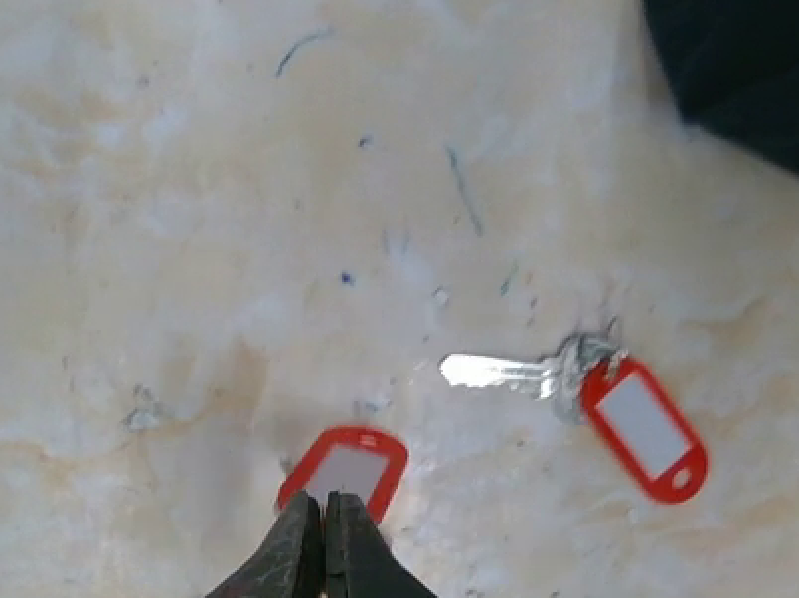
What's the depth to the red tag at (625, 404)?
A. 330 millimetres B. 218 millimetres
B.
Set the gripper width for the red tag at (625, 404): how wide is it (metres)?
0.022 metres
